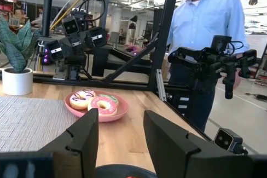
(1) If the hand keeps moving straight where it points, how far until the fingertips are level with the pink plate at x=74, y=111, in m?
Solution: About 0.328m along the axis.
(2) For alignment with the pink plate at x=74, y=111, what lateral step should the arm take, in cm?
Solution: Approximately 10.0cm left.
